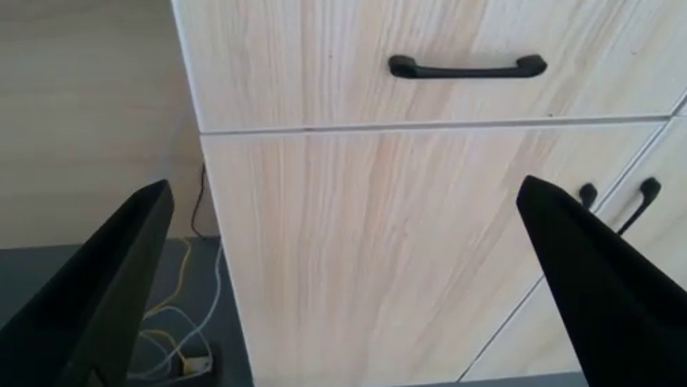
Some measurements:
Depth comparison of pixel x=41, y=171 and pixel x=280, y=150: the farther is pixel x=41, y=171.
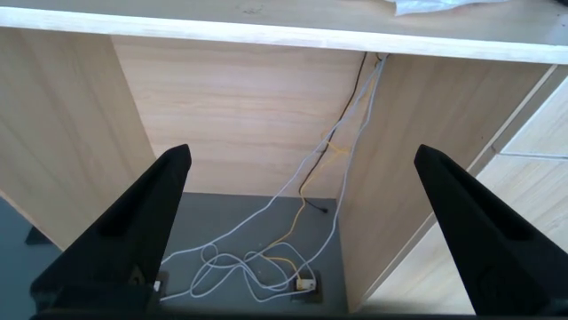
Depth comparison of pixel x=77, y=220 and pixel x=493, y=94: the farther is pixel x=77, y=220.
